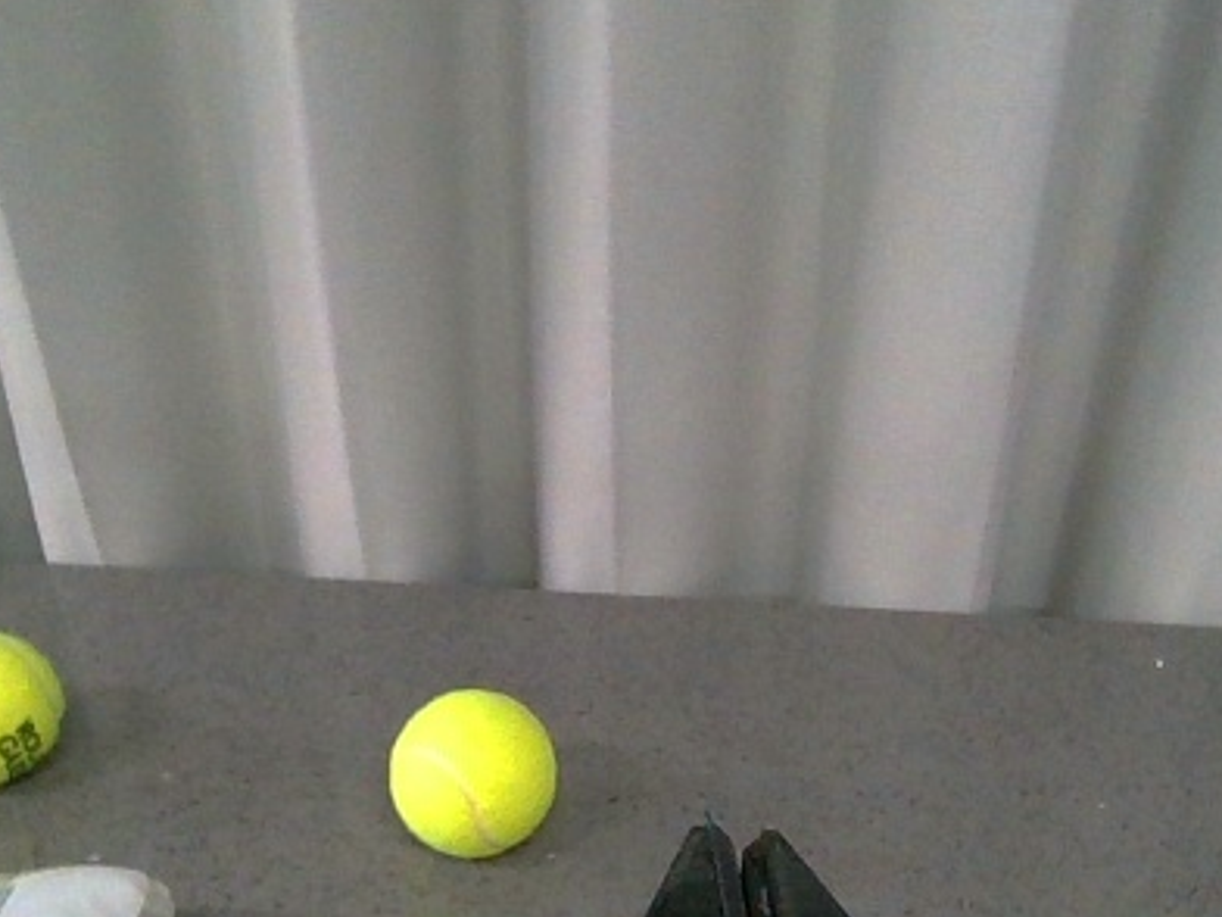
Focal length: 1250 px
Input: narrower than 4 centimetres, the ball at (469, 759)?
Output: Nope
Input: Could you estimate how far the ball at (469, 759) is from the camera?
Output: About 19.2 inches
